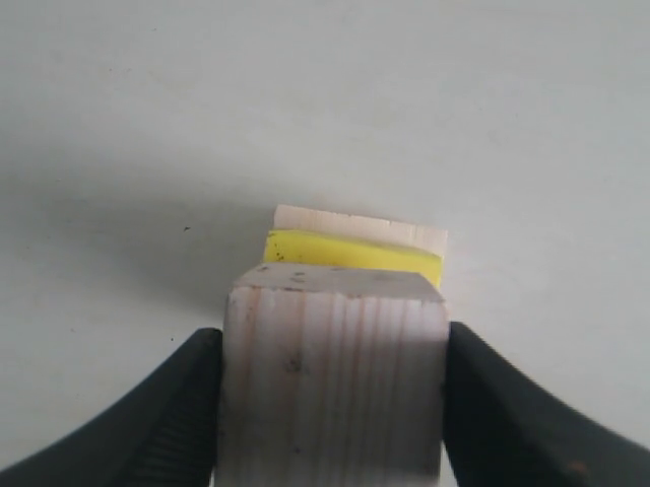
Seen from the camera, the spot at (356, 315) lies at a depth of 4 in.
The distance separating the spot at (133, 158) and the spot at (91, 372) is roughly 6 in.
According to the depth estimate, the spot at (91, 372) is 13 in from the camera.
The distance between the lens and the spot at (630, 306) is 11 in.
